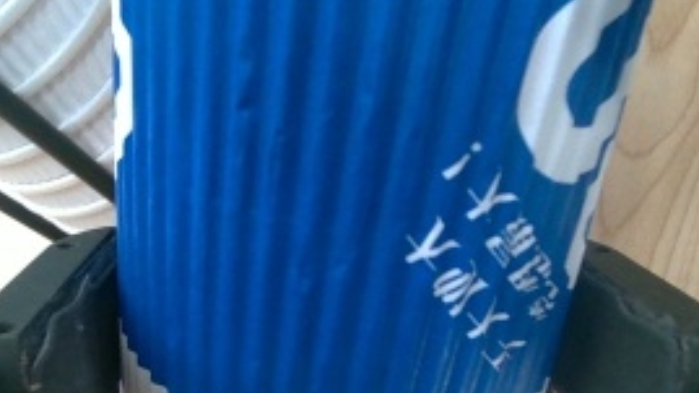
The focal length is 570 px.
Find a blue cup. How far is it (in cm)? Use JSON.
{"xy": [339, 222], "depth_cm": 6.1}
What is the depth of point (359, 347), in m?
0.07
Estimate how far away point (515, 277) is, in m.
0.07
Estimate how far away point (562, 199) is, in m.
0.07
